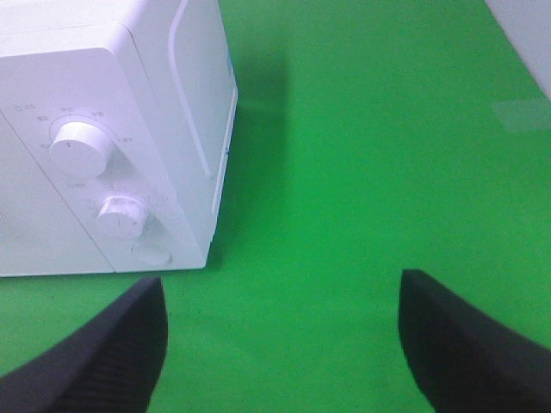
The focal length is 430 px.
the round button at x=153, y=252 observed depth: 15.7 in
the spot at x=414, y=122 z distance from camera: 21.9 in
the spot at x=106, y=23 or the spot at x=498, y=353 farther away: The spot at x=106, y=23
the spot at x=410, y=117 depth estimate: 22.1 in
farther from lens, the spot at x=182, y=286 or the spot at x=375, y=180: The spot at x=375, y=180
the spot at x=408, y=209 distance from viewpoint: 18.4 in
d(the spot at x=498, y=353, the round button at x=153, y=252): 14.1 in
